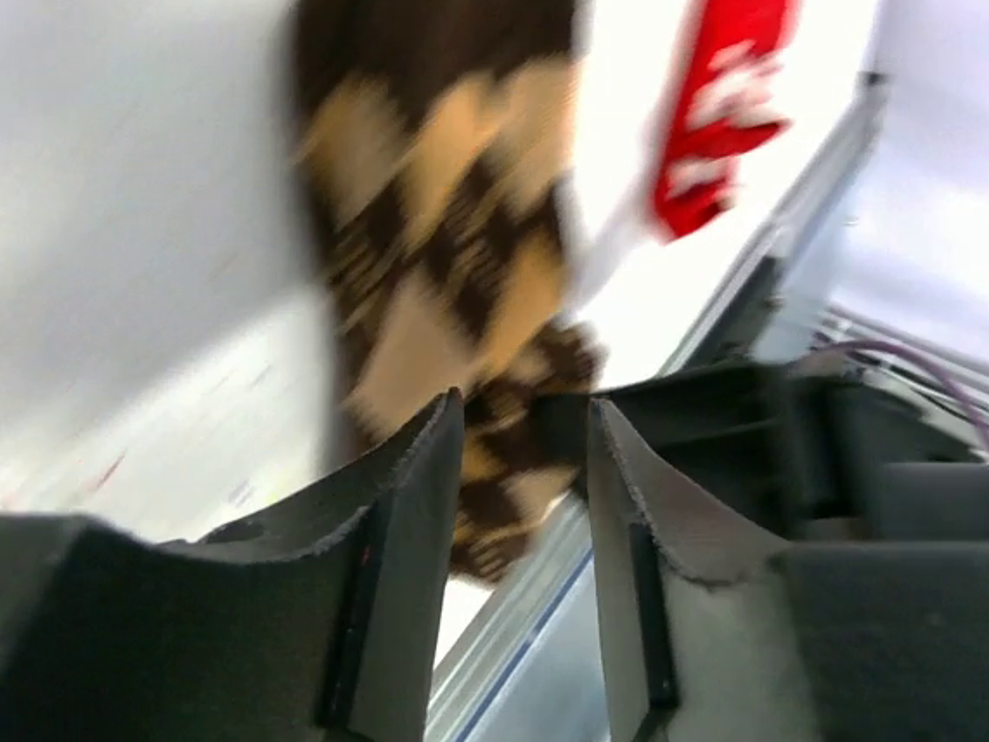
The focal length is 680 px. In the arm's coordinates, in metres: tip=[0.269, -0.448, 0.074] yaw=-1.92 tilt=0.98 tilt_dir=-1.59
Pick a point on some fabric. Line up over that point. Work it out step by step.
Fabric: pixel (433, 65)
Going straight down, the gripper lands at: (370, 332)
Gap right in the image ≈ 0.012 m
Gap up in the image ≈ 0.066 m
Image right, in the arm's axes = (cos(yaw), sin(yaw)) = (cos(-1.92), sin(-1.92)) = (-0.342, -0.940)
Image up, in the arm's axes = (-sin(yaw), cos(yaw)) = (0.940, -0.342)
Move = gap right × image right + gap up × image up = 0.012 × (-0.342, -0.940) + 0.066 × (0.940, -0.342) = (0.058, -0.034) m
Goal = tip + move = (0.269, -0.448) + (0.058, -0.034) = (0.327, -0.482) m
Distance to move = √(0.058² + (-0.034)²) = 0.067 m
Lined up before moving (within 0.02 m)? 0.067 ≥ 0.02, so no
